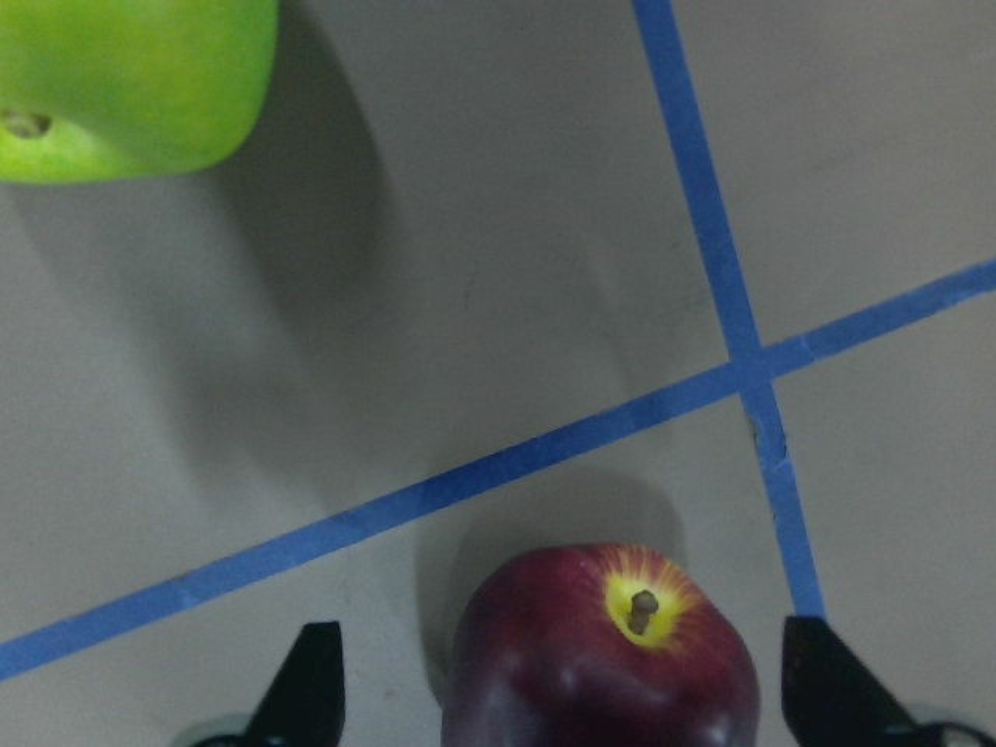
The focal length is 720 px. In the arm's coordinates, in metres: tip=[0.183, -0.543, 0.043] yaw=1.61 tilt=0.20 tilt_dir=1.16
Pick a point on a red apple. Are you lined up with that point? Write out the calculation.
Red apple: at (589, 645)
Going straight down, the gripper lands at: (553, 625)
Offset right in the picture ≈ 0.007 m
Offset up in the picture ≈ -0.003 m
Picture right, in the arm's axes = (cos(yaw), sin(yaw)) = (cos(1.61), sin(1.61)) = (-0.039, 0.999)
Picture up, in the arm's axes = (-sin(yaw), cos(yaw)) = (-0.999, -0.039)
Move = offset right * picture right + offset up * picture up = 0.007 * (-0.039, 0.999) + (-0.003) * (-0.999, -0.039) = (0.003, 0.007) m
New position = tip + move = (0.183, -0.543) + (0.003, 0.007) = (0.186, -0.536) m
Distance to move = sqrt(0.003^2 + 0.007^2) = 0.008 m
Lined up (within 0.02 m)? 0.008 < 0.02, so yes
